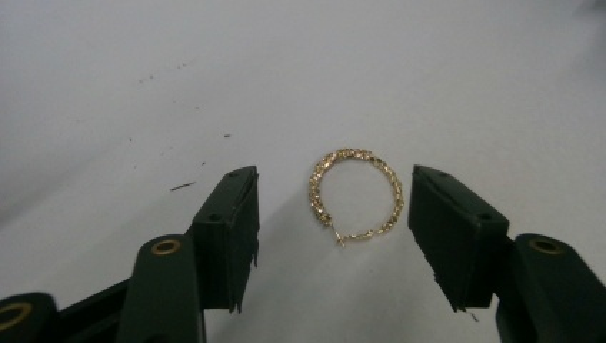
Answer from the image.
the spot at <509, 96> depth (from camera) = 17.8 centimetres.
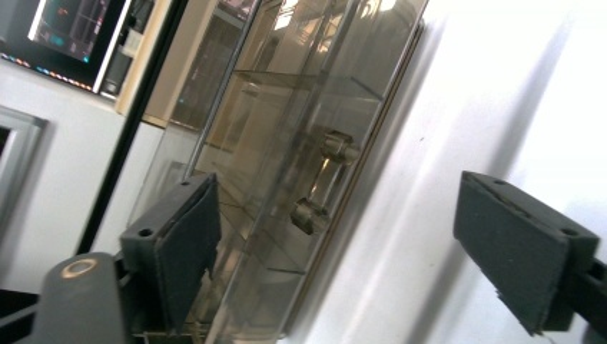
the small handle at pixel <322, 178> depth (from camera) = 10.4 centimetres.
